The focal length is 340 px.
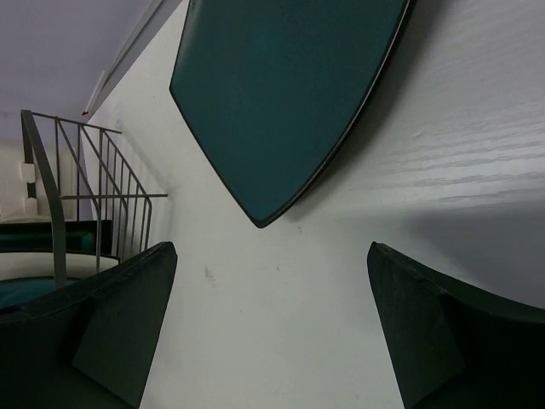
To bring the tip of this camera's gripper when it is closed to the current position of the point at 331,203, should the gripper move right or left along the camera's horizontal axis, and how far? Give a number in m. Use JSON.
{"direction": "right", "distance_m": 0.036}

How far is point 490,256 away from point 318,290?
0.102 m

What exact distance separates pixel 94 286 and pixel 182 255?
0.279 metres

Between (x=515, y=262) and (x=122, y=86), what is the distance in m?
0.493

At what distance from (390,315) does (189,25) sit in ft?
0.838

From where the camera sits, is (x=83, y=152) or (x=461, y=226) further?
(x=83, y=152)

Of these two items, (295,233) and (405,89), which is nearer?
(405,89)

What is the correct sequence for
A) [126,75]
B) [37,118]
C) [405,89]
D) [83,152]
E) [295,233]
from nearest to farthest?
[405,89]
[295,233]
[126,75]
[37,118]
[83,152]

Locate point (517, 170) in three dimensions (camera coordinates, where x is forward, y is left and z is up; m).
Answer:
(0.124, -0.093, 0.012)

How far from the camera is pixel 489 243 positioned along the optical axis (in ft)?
0.438

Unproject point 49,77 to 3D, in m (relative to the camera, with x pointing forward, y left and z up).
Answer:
(0.519, 0.344, 0.196)

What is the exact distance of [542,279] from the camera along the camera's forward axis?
12.1 centimetres

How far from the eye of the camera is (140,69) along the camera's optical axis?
40.9cm

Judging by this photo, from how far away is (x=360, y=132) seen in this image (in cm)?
17.6

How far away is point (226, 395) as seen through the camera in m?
0.321

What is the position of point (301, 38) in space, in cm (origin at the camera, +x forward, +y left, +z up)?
(17.5, -1.7, 8.6)

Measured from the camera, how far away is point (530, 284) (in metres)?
0.124

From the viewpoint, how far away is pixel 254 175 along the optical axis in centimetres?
21.6

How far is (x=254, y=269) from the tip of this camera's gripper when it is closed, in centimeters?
11.9

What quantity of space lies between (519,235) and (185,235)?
295 millimetres

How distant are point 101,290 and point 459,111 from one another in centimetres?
14.6

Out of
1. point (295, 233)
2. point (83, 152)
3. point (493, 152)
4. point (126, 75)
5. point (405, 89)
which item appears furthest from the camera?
point (83, 152)

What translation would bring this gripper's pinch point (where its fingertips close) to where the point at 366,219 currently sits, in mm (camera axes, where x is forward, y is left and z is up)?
(29, -52, 12)

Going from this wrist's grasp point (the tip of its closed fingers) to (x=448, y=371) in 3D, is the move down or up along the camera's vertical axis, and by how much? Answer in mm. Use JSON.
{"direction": "down", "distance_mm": 20}

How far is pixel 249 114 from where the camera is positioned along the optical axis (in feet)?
0.715

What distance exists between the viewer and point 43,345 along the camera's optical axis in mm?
65

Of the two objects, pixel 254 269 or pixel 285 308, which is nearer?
pixel 285 308
